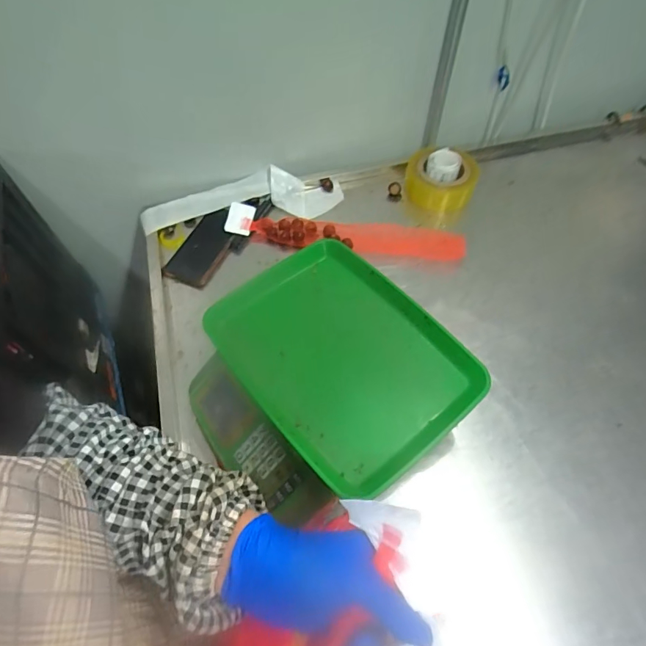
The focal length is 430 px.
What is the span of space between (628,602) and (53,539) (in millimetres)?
557

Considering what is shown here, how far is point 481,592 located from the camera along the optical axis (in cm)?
48.3

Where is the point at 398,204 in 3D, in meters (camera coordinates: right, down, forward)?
(0.144, -0.226, 0.829)

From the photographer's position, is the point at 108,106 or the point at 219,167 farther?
the point at 219,167

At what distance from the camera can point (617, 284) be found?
696mm

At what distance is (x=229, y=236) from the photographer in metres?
0.764

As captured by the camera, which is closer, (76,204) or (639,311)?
(639,311)

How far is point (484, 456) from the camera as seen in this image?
1.815 feet

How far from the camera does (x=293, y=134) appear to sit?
0.795m

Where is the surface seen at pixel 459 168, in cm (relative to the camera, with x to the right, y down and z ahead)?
(24.4, -27.6, 77.5)

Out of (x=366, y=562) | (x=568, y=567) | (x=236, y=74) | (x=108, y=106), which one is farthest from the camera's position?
(x=108, y=106)

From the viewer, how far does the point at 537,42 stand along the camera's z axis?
29.45 inches

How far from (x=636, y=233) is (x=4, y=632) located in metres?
0.918

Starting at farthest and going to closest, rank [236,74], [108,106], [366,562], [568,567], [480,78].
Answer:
[480,78], [108,106], [236,74], [568,567], [366,562]

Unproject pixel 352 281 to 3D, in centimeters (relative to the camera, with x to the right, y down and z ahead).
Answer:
(4.0, -5.6, 58.1)

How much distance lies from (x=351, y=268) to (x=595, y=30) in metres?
0.604

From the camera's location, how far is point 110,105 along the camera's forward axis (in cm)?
65.3

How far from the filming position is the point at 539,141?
897 mm

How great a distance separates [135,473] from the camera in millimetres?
321

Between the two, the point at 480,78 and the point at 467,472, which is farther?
the point at 480,78

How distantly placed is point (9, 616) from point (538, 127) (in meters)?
1.052

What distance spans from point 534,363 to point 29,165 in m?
0.846

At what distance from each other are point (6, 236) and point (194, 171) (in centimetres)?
33.8
